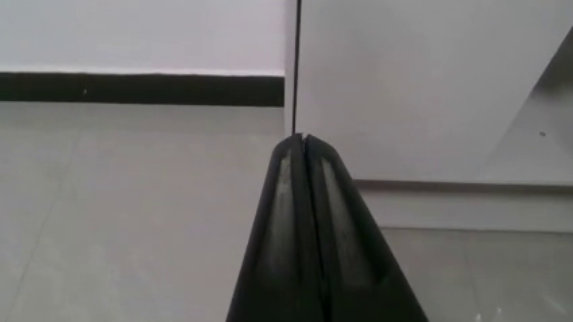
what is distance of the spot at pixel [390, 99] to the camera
~16.6 inches
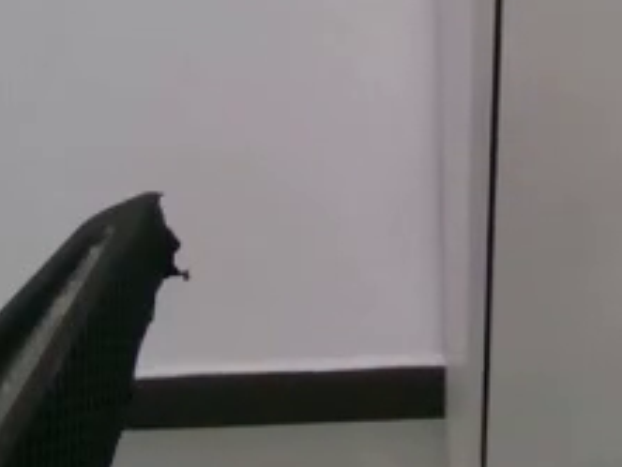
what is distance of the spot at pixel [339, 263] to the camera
~27.7 inches
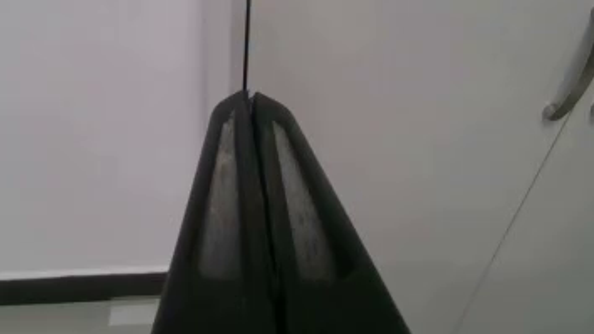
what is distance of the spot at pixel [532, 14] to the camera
~13.8 inches
